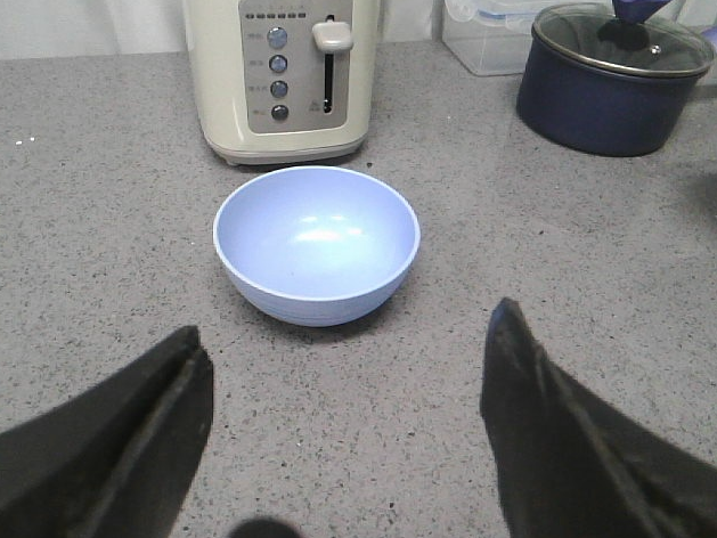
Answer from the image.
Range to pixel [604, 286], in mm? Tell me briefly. About 416 mm.
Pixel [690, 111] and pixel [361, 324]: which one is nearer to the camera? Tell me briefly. Pixel [361, 324], I think.
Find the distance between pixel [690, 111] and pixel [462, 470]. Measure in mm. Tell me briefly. Best guess: 520 mm.
